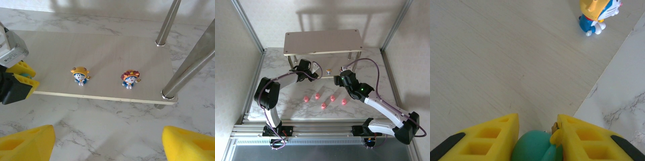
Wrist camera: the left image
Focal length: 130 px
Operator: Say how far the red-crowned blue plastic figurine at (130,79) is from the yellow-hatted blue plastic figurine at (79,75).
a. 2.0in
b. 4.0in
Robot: b. 4.0in
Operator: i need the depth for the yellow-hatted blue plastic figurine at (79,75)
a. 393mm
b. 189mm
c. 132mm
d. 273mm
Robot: d. 273mm
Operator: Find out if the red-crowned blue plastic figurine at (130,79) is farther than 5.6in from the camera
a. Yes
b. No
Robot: a. Yes
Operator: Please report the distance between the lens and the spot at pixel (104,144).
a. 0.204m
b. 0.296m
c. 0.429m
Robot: b. 0.296m
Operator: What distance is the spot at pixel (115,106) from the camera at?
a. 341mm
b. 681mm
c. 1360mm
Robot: a. 341mm
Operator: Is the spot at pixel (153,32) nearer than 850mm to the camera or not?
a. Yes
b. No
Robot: a. Yes
